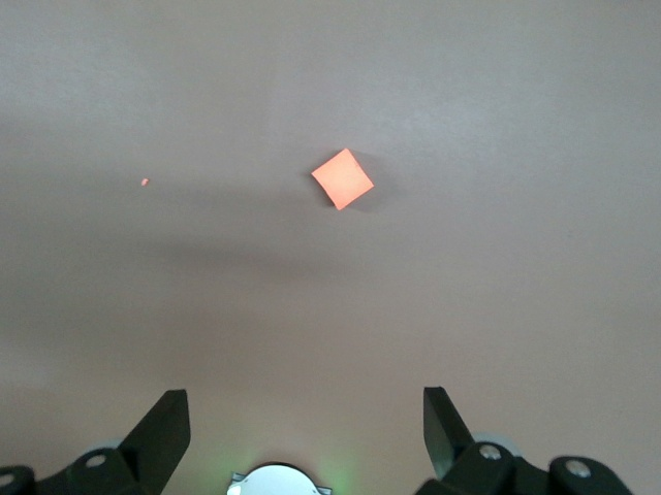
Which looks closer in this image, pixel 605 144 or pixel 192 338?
pixel 605 144

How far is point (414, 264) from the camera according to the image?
24.51 inches

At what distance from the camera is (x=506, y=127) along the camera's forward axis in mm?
566

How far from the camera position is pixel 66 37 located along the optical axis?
0.577 meters

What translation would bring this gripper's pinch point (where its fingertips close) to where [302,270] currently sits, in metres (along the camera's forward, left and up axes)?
(0.473, 0.038, 0.025)

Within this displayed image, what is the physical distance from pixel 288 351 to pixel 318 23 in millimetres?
504

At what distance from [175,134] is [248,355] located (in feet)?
1.229

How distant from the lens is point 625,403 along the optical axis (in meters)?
0.653

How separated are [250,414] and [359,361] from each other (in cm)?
22.2

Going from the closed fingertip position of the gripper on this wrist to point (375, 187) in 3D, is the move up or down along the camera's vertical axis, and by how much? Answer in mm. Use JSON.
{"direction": "up", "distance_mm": 153}

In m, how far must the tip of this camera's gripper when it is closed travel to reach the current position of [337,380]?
0.540

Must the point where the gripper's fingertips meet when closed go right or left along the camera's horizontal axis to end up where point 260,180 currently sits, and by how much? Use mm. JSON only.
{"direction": "left", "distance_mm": 99}

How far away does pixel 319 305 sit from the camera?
649mm

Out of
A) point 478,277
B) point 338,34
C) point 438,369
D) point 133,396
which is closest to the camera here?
point 338,34

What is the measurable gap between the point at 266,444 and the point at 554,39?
0.785 meters

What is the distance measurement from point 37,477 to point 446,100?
1.009 metres

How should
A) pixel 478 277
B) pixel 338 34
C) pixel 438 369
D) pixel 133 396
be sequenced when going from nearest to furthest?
pixel 338 34
pixel 478 277
pixel 438 369
pixel 133 396

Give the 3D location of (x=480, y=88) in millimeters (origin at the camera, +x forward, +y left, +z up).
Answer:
(556, -207, 226)

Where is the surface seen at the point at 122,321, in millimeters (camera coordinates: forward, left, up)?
(680, 361, -124)

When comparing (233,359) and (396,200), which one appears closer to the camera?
(396,200)

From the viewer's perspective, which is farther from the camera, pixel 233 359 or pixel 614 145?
pixel 233 359

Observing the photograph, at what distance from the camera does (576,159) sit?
1.869ft

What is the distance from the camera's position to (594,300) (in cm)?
61.6

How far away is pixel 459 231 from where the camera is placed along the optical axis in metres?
0.606

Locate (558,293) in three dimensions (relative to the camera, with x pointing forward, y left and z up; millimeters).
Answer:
(618, -350, -69)

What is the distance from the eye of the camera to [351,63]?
1.838 ft

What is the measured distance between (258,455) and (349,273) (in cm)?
38.6
